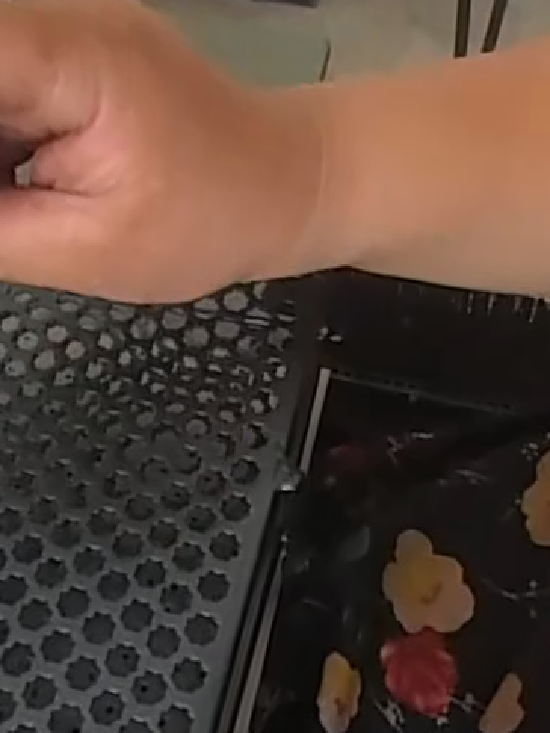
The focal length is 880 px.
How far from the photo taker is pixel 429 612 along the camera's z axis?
1.122 feet

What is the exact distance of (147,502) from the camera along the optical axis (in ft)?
0.848

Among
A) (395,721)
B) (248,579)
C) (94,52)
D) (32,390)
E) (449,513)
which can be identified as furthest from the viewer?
(449,513)

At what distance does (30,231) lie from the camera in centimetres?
21.5

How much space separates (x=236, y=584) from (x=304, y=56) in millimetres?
1273

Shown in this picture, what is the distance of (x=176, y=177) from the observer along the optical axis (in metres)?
0.211

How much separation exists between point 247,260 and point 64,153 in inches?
2.31

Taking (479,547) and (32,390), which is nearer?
(32,390)

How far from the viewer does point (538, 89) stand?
0.277m

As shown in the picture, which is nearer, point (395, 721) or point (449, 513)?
point (395, 721)

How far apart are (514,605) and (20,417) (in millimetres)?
199

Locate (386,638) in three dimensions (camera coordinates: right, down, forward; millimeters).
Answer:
(43, 104, 340)

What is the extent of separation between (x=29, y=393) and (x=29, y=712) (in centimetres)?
9.5

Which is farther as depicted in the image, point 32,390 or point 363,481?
point 363,481

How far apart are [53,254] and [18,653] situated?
0.341ft

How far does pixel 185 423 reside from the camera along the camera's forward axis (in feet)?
0.891

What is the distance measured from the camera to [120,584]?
0.244 m

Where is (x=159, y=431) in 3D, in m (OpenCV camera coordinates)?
(-0.035, 0.019, 0.270)

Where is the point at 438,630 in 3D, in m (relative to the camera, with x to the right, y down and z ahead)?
(0.063, 0.101, 0.338)

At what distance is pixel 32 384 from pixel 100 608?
76mm

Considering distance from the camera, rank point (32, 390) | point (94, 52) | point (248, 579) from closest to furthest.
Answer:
point (94, 52) → point (248, 579) → point (32, 390)

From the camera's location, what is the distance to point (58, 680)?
0.230 m

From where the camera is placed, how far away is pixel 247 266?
244 mm
